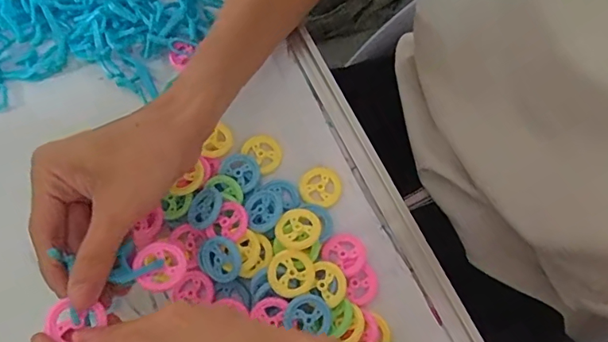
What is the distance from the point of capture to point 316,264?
313mm

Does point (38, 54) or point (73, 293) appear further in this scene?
point (38, 54)

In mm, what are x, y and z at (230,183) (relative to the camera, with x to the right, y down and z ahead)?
(-51, 9, 335)

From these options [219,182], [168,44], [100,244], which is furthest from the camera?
[168,44]

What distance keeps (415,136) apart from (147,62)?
9.47 inches

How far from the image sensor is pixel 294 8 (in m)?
0.361

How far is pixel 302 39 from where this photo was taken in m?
0.387

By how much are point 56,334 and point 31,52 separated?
24.0cm

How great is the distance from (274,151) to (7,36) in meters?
0.232

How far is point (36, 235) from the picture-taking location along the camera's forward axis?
0.269m

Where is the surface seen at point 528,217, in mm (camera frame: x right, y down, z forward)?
(170, 36, 367)

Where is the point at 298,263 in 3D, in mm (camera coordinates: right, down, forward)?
(-4, 60, 312)

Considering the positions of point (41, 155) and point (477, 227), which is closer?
point (41, 155)

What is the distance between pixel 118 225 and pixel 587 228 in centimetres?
29.8

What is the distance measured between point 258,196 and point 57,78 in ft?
0.636

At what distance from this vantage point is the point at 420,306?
1.081 feet

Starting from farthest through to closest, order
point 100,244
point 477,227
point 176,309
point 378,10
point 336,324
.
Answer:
point 378,10, point 477,227, point 336,324, point 100,244, point 176,309

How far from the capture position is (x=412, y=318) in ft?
1.078

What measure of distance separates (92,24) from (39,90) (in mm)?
67

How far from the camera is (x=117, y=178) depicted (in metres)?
0.266

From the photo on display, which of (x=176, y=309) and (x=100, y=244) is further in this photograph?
(x=100, y=244)

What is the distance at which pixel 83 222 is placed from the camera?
0.282 metres

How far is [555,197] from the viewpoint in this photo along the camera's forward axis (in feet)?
1.128
